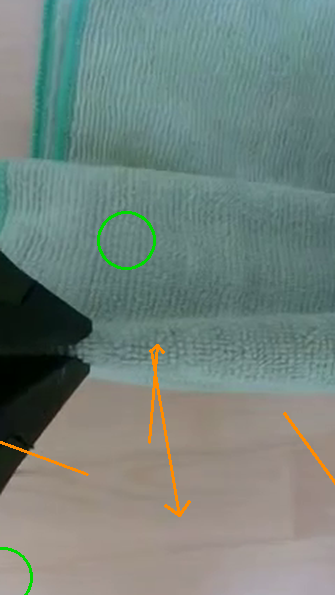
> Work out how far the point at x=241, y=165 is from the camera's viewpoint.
About 17.4 centimetres
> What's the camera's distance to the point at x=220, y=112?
About 17.0 centimetres
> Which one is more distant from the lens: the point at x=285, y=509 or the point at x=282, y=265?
The point at x=285, y=509
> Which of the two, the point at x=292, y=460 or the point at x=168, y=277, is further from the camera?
The point at x=292, y=460
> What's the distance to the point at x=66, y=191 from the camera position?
About 15.3 centimetres
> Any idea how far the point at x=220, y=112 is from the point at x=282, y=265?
About 6.2 centimetres
